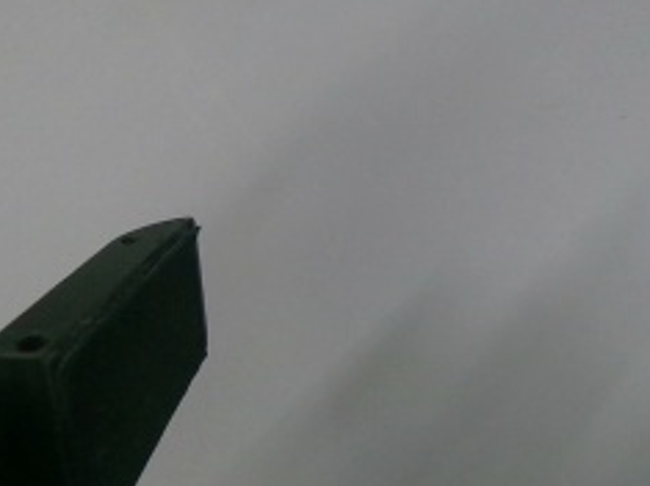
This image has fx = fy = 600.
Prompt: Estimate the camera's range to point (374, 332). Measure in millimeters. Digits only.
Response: 140

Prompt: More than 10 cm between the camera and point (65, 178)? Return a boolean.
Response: True

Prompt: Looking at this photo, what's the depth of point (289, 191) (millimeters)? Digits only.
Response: 163

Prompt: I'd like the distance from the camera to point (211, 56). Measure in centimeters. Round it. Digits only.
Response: 19

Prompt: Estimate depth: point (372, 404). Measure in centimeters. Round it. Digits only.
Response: 13

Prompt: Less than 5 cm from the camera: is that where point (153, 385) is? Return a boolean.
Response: False

